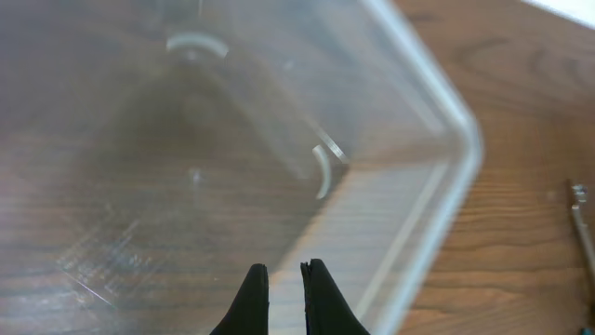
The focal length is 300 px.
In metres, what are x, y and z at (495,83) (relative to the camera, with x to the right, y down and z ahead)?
(0.228, -0.098, 0.348)

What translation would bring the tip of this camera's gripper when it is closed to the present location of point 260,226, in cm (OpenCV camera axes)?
(-2.5, 0.6, 10.9)

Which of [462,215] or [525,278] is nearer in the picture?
[462,215]

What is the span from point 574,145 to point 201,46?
48.3 centimetres

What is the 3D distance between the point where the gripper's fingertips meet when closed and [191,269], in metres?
0.11

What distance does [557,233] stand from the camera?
353 millimetres

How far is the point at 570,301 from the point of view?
34.2 cm

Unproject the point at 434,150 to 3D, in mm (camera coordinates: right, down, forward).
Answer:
(128, -17, 287)

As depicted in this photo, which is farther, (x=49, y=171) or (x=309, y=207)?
(x=309, y=207)

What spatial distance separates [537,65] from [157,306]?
503 millimetres

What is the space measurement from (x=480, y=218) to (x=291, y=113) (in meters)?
0.22

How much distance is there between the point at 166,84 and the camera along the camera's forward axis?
0.19 metres

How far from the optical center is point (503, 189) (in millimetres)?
323

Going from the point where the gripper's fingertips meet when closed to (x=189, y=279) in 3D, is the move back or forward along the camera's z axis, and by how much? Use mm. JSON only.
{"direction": "forward", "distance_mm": 85}

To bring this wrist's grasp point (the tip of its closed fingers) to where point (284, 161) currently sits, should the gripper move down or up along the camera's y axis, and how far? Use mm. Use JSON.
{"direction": "up", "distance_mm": 38}

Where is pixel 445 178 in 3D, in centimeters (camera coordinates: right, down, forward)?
(13.9, 1.0, 28.7)

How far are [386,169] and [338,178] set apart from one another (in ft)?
0.16

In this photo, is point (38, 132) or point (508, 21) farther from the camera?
point (508, 21)

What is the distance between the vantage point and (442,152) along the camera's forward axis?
0.29 metres

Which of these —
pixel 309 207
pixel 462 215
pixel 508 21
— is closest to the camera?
pixel 309 207

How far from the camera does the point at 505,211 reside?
31.8 cm

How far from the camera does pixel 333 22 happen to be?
259mm

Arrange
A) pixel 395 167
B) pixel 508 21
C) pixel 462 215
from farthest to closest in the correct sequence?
pixel 508 21 > pixel 462 215 > pixel 395 167

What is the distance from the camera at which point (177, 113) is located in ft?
0.63

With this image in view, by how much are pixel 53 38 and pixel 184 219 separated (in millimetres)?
128

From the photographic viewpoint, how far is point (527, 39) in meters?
0.39

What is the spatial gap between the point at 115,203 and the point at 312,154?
132 mm
